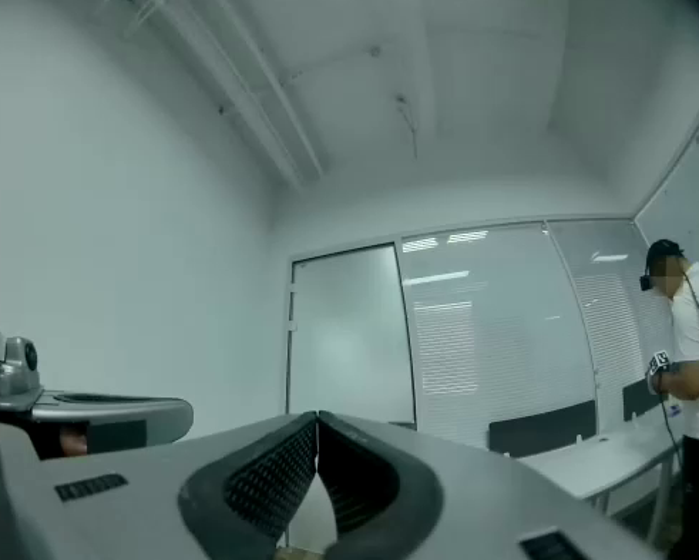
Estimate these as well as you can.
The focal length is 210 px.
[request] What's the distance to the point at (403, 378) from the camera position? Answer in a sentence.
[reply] Looking through the camera, the point at (403, 378) is about 128 cm away.
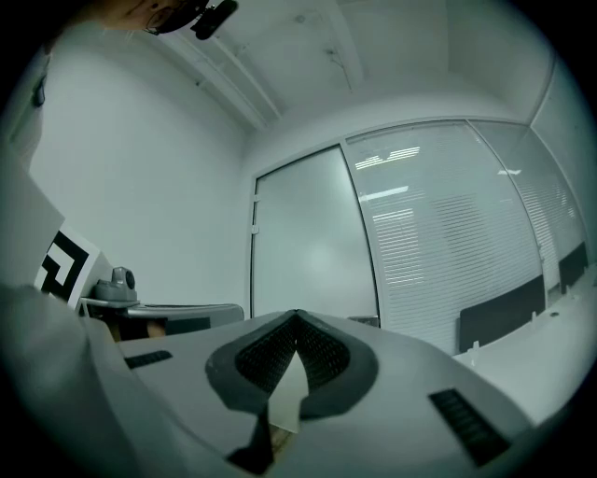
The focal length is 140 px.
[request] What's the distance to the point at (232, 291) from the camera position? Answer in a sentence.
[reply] Looking through the camera, the point at (232, 291) is about 110 cm away.
